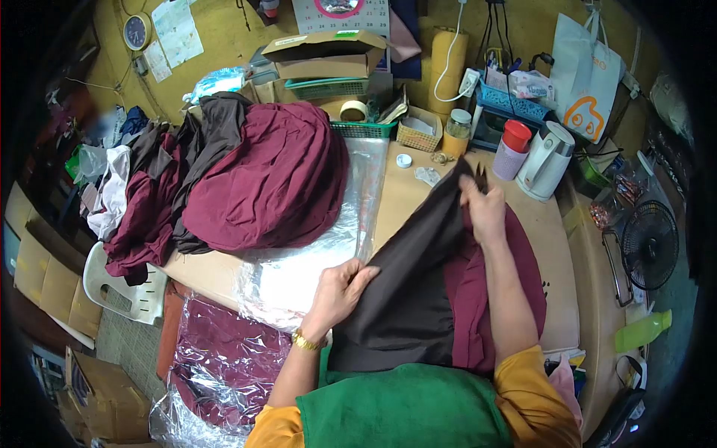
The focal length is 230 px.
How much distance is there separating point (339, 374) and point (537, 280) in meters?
0.451

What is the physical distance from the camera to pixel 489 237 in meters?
0.285

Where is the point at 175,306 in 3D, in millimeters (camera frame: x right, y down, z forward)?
(-572, 250, 530)

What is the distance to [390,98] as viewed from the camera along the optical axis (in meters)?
0.682

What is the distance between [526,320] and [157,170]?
93.1 centimetres

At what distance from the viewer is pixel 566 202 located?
58.7cm

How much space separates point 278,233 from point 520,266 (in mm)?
521

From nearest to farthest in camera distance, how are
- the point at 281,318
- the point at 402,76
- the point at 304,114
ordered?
1. the point at 281,318
2. the point at 304,114
3. the point at 402,76

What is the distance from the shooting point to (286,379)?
298 millimetres

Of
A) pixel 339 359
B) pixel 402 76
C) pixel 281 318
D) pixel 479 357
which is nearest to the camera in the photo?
pixel 479 357

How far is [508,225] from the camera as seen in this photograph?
1.420ft

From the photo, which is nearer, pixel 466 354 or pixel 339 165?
pixel 466 354

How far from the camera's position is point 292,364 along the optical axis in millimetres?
306

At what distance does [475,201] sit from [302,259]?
13.99 inches

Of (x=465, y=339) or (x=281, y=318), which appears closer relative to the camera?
(x=465, y=339)

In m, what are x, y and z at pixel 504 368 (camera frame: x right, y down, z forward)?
(0.233, 0.219, 0.250)

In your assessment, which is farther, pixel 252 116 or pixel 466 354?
pixel 252 116

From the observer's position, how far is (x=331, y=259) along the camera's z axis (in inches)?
18.99

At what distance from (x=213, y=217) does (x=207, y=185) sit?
0.279ft

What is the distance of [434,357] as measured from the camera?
1.091 feet

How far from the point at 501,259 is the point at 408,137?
46.2cm

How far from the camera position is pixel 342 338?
37.0cm

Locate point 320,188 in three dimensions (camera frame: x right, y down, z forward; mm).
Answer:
(-79, -89, 511)
